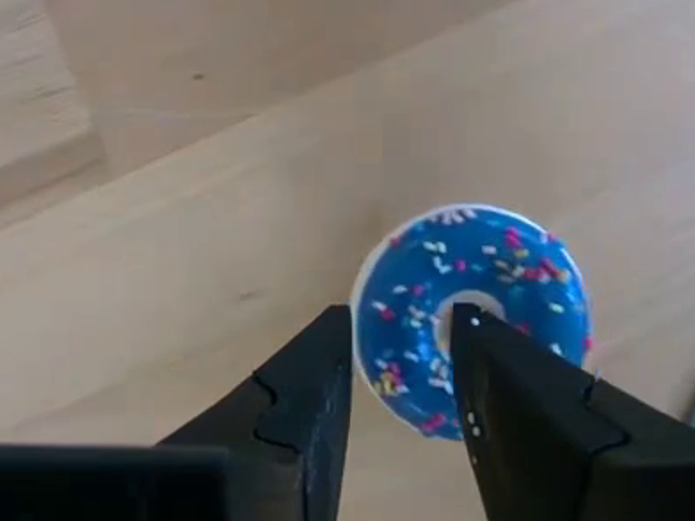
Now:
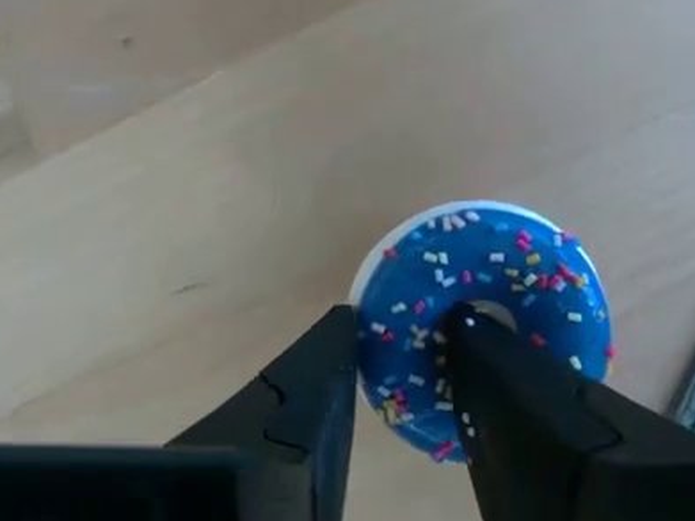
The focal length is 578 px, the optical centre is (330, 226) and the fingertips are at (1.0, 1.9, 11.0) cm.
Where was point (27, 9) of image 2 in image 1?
[112, 45]
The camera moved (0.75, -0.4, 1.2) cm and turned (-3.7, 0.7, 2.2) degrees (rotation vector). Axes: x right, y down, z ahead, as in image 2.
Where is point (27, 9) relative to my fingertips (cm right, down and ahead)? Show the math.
In image 1: (112, 45)
Lens distortion: small
Corrected for the turn = (112, 45) rotated by (3.7, -0.7, -2.2) degrees = (91, 11)
Parallax in x = 91 − 27 = 64 px
Pixels from centre = 91 − 330 = -239 px
Depth = (focal length × move right − pixels from centre × move ahead) / parallax = (578 × 0.75 − (-239) × 1.2) / 64 = (433.5 − (-286.8)) / 64 = 720.3 / 64 = 11.3 cm
Right of the camera = (x − centre x) × depth / focal length = (27 − 330) × 11.3 / 578 = -5.9 cm
Down from the camera = (y − centre y) × depth / focal length = (9 − 226) × 11.3 / 578 = -4.2 cm
Offset = (right, down, depth) − fingertips = (-5.9, -4.2, 11.3) − (1.0, 1.9, 11.0) = (-6.9, -6.1, 0.3) cm
Would closing now pinch that exact spot? no
